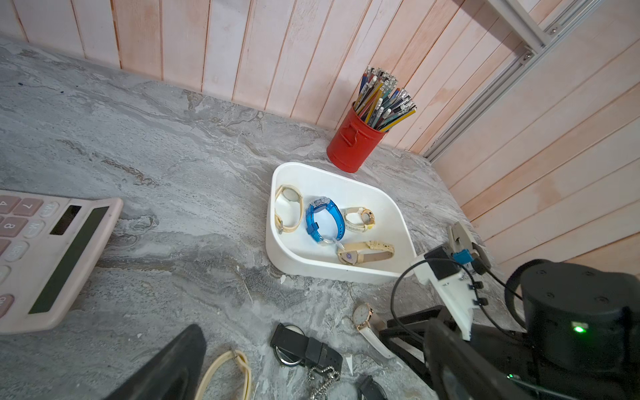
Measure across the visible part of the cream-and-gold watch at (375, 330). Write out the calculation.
Actual size ≈ 3.3 cm
Edge pixels: (366, 339), (384, 323)
Size in pixels = sqrt((384 - 366)^2 + (339 - 323)^2) = 24 px
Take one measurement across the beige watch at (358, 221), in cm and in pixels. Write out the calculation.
Actual size ≈ 4.5 cm
Edge pixels: (358, 207), (359, 231)
Size in pixels = sqrt((359 - 358)^2 + (231 - 207)^2) = 24 px
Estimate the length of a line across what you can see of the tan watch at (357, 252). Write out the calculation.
Actual size ≈ 8.7 cm
Edge pixels: (337, 255), (394, 249)
Size in pixels = sqrt((394 - 337)^2 + (255 - 249)^2) = 57 px
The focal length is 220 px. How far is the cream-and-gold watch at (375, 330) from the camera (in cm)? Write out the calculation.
Depth = focal length * actual size / size in pixels = 220 * 3.3 / 24 = 30.2 cm
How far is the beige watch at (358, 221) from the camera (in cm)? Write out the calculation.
Depth = focal length * actual size / size in pixels = 220 * 4.5 / 24 = 41.2 cm
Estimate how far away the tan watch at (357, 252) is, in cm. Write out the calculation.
Depth = focal length * actual size / size in pixels = 220 * 8.7 / 57 = 33.6 cm
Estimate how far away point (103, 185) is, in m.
0.275
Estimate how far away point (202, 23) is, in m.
0.404
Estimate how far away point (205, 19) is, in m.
0.400
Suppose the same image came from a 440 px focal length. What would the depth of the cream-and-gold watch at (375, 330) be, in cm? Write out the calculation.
Depth = focal length * actual size / size in pixels = 440 * 3.3 / 24 = 60.5 cm
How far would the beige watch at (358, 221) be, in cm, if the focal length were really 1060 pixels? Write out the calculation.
Depth = focal length * actual size / size in pixels = 1060 * 4.5 / 24 = 198.8 cm
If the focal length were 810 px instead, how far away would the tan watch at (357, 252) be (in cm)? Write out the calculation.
Depth = focal length * actual size / size in pixels = 810 * 8.7 / 57 = 123.6 cm
